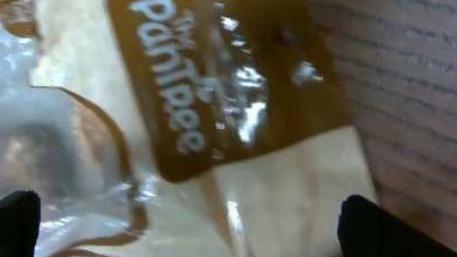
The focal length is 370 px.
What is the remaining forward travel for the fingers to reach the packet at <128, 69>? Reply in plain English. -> About 59 millimetres along the axis.
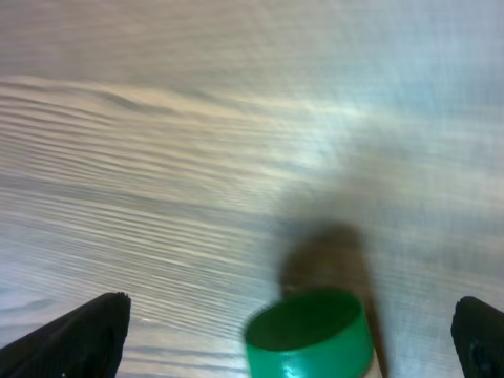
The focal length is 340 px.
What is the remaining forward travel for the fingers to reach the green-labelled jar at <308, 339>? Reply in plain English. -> About 41 millimetres along the axis.
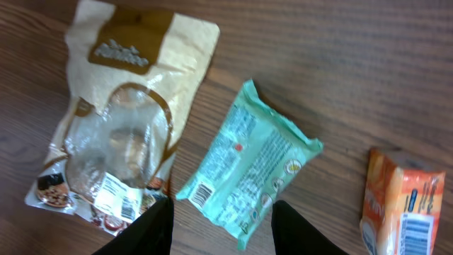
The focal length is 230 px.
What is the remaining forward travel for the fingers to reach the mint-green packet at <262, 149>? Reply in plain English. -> About 81 millimetres along the axis.
